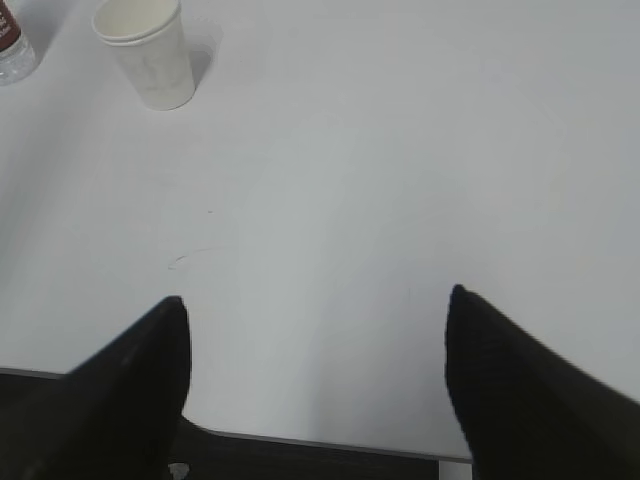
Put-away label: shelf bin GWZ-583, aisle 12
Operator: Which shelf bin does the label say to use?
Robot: The label says to use shelf bin GWZ-583.
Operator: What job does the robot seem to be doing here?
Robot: It isn't clear, but the open gripper is over a table with a cup on it, so it may be about to pick something up.
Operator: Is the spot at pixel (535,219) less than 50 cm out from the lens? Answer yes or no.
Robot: yes
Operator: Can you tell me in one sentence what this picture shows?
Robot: A mostly bare white tabletop is seen from above, with a white cup and part of a clear container with a dark reddish-brown label near the top left, and two dark gripper fingers at the bottom.
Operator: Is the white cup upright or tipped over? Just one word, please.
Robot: Upright
